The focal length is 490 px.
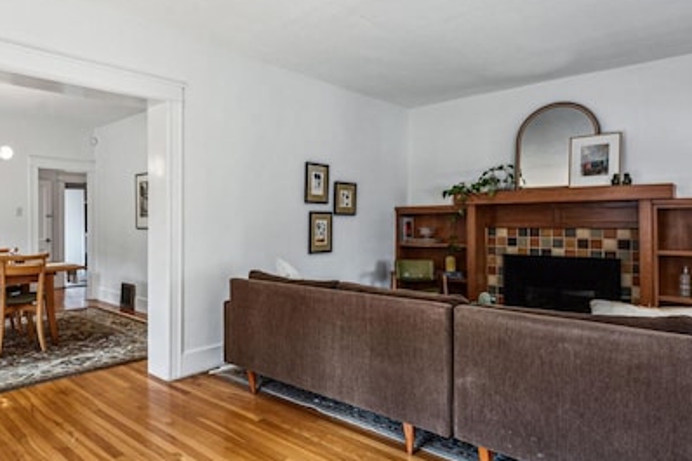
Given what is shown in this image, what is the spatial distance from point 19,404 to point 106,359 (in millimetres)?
997

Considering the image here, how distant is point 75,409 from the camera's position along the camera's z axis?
283 centimetres

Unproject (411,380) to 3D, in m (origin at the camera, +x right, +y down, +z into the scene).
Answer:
(0.31, 0.76, 2.54)

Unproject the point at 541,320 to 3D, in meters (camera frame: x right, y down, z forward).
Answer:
(0.81, 0.39, 2.21)

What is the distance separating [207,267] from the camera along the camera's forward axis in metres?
3.75

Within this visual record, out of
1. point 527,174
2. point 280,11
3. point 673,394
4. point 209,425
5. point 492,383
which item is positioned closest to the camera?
point 673,394

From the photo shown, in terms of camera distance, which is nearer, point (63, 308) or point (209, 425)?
point (209, 425)

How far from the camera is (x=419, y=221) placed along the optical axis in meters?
6.16

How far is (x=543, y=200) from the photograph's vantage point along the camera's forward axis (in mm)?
4977

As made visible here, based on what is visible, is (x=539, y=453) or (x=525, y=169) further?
(x=525, y=169)

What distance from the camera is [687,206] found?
14.7 feet

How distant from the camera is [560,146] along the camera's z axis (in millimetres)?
5215

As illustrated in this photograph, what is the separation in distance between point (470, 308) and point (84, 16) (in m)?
2.88

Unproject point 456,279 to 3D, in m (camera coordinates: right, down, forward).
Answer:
(1.17, 0.54, 5.62)

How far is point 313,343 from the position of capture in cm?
293

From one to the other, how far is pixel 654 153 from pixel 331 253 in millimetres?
3058

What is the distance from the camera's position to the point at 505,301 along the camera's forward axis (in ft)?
17.9

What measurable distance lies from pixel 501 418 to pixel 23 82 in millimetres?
3266

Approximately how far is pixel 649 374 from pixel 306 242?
318 centimetres

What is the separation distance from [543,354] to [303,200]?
114 inches

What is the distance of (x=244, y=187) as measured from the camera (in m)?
4.06

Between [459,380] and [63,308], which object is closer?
[459,380]

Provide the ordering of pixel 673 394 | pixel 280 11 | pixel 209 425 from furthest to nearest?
pixel 280 11 → pixel 209 425 → pixel 673 394
